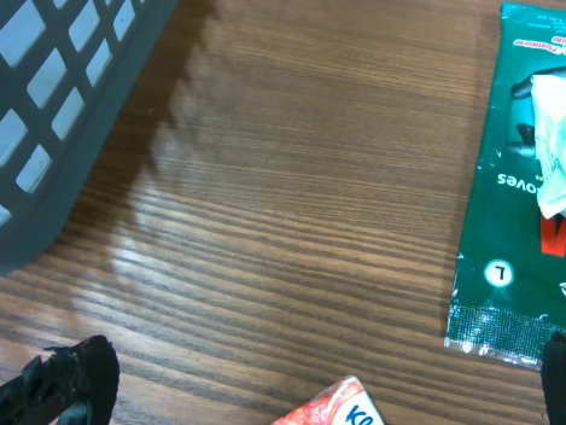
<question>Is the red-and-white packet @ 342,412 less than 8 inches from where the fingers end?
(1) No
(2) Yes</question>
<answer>(2)</answer>
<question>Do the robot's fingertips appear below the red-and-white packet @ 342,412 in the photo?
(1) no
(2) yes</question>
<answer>(1)</answer>
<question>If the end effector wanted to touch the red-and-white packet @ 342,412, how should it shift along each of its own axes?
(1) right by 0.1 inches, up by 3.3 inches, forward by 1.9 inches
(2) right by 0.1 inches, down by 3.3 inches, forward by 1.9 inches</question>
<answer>(2)</answer>
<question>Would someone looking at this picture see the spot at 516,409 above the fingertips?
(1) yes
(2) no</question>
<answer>(2)</answer>
